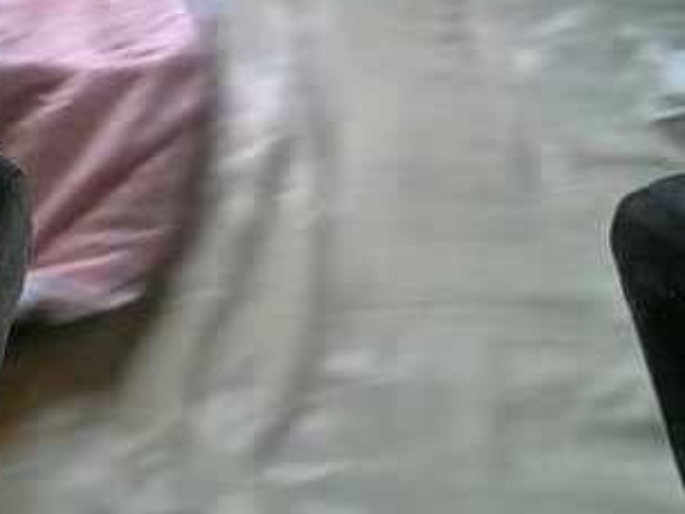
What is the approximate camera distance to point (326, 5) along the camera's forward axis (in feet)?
2.288

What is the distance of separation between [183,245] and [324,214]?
3.70 inches

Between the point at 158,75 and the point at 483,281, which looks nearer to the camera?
the point at 158,75

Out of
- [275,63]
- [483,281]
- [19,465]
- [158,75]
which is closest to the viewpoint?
[19,465]

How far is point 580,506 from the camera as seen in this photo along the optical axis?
451mm

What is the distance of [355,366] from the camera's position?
472mm

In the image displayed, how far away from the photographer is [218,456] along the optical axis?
1.367 feet

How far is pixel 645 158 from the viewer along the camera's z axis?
26.53 inches

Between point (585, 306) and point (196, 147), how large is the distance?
249 millimetres

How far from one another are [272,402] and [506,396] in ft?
0.412

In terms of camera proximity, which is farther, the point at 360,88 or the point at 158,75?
the point at 360,88

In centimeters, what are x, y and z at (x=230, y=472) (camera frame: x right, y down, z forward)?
(-5.2, 9.6, 41.3)

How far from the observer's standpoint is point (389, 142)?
23.83 inches

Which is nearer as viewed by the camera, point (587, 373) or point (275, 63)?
point (587, 373)

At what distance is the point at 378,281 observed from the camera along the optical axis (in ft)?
1.695

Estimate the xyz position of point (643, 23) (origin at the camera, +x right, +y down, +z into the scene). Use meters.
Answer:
(0.268, -0.210, 0.812)

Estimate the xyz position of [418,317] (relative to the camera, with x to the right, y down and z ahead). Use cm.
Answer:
(4.0, 3.2, 50.7)

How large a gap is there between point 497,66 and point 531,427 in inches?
12.99

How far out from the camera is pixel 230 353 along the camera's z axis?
45.4 cm

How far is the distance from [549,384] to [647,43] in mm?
416

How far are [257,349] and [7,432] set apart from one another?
0.127 metres

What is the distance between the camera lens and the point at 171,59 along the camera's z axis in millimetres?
492

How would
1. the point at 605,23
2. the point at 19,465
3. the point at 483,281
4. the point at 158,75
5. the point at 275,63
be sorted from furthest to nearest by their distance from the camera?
1. the point at 605,23
2. the point at 275,63
3. the point at 483,281
4. the point at 158,75
5. the point at 19,465
